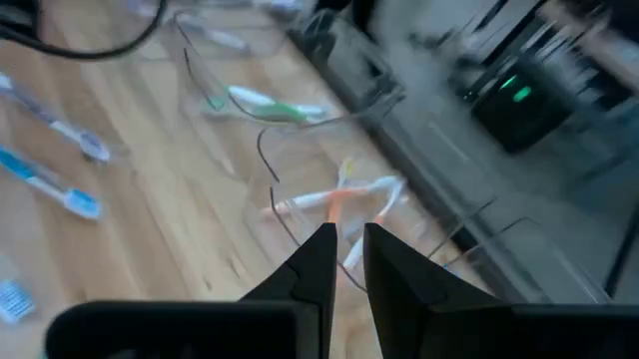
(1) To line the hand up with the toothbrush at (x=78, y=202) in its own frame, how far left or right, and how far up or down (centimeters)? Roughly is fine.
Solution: Left: 21 centimeters; down: 6 centimeters
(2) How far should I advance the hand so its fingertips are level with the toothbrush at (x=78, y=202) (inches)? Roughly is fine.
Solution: 6 inches
